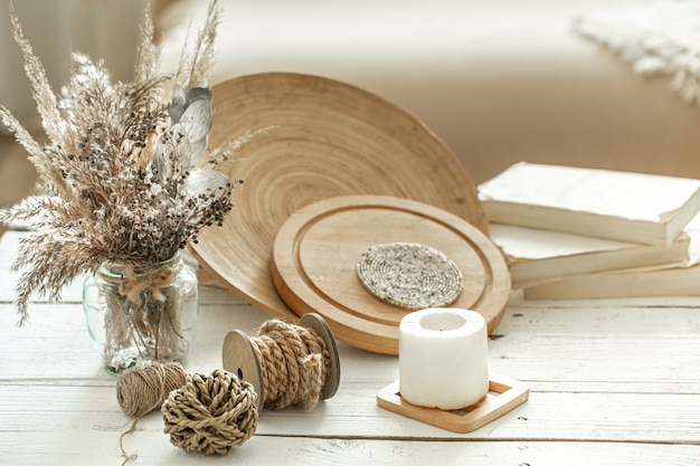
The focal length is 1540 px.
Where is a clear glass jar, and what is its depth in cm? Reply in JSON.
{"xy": [141, 313], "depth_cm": 127.7}
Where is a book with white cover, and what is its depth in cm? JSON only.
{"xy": [576, 253], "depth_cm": 146.9}
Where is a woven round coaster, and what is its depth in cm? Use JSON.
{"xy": [409, 275], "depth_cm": 141.6}
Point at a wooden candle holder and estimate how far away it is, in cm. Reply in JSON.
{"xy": [463, 416], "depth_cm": 122.3}
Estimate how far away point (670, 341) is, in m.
1.37
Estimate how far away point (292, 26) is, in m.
2.00
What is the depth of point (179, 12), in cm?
203.8
